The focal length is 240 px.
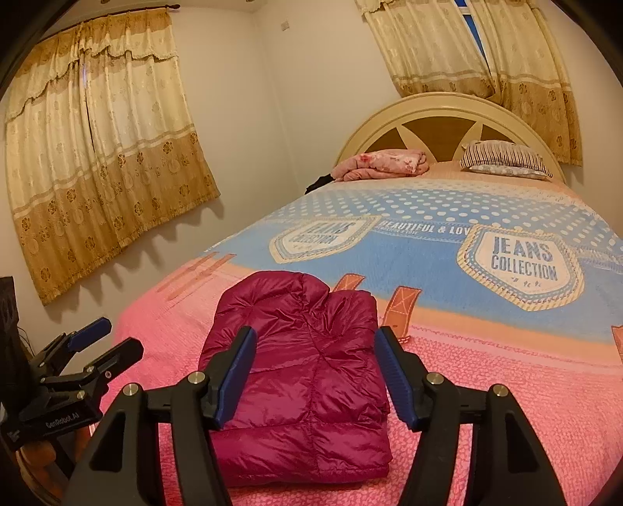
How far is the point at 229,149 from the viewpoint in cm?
153.8

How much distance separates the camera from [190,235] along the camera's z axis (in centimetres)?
141.7

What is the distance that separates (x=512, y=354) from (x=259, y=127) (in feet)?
6.841

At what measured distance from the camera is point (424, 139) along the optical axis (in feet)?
4.298

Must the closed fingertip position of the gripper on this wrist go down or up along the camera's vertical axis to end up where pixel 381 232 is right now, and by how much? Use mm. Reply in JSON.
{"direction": "up", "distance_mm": 125}

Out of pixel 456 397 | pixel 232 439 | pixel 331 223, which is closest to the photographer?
pixel 456 397

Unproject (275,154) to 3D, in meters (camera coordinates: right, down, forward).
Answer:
(-0.343, -0.969, 1.898)

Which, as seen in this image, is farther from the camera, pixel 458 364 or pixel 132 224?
pixel 132 224

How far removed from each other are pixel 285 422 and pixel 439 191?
3.046 feet

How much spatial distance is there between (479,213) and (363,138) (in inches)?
49.68

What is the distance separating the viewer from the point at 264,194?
1.879 m

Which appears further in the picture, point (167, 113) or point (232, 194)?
point (232, 194)

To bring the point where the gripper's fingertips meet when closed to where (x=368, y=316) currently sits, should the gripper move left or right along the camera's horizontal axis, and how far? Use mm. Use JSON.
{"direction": "right", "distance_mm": 64}

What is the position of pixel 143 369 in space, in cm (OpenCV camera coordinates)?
(-31.6, 19.1, 32.9)

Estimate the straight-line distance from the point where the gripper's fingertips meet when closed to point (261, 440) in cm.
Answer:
11.0

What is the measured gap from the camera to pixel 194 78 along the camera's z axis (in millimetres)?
1141

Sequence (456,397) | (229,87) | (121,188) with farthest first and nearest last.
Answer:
(229,87), (121,188), (456,397)

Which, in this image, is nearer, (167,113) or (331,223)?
(331,223)

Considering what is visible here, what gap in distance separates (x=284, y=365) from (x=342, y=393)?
0.076 metres

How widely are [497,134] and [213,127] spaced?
6.231 feet

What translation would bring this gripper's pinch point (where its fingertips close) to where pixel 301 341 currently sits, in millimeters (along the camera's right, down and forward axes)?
(-17, 50, 137)

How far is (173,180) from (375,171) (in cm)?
118.1

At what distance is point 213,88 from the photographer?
1.288m

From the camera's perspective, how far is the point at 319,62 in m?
1.409

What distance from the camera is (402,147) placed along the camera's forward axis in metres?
1.435

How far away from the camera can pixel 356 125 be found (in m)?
1.574

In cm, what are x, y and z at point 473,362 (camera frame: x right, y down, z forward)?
(19.5, 11.8, 23.0)
